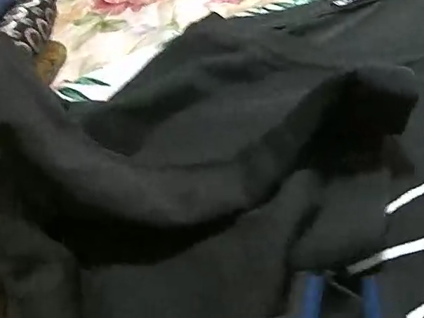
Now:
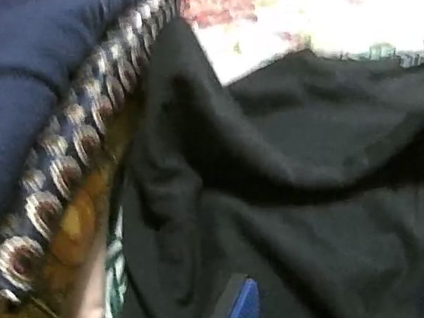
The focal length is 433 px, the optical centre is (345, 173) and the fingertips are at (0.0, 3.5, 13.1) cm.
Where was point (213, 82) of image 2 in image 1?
[52, 116]
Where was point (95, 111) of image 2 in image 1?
out of view
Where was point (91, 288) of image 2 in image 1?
out of view
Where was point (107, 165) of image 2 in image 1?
out of view
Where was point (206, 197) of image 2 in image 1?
[93, 275]
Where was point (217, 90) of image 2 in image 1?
[60, 125]
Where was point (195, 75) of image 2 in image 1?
[21, 118]
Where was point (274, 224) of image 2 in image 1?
[181, 280]
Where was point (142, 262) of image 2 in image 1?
out of view
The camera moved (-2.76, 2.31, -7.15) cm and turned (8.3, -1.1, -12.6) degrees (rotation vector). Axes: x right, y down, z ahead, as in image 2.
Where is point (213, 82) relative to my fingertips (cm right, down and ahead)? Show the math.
In image 1: (52, 116)
Lens distortion: too large to triangulate
Depth by eye ≈ 19.8 cm
Right of the camera ≈ -6.4 cm
Down from the camera ≈ -4.4 cm
From the fingertips = (right, down, depth) - fingertips = (-6.4, -4.4, 19.8) - (0.0, 3.5, 13.1) = (-6.4, -7.9, 6.7) cm
Is that point where the fingertips would close? no
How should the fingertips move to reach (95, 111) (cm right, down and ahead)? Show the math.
In image 1: out of view, so can't triangulate
Depth by eye ≈ 14.9 cm
Right of the camera ≈ -9.9 cm
Down from the camera ≈ -2.4 cm
From the fingertips = (right, down, depth) - fingertips = (-9.9, -2.4, 14.9) - (0.0, 3.5, 13.1) = (-9.9, -5.9, 1.8) cm
Is that point where the fingertips would close? no
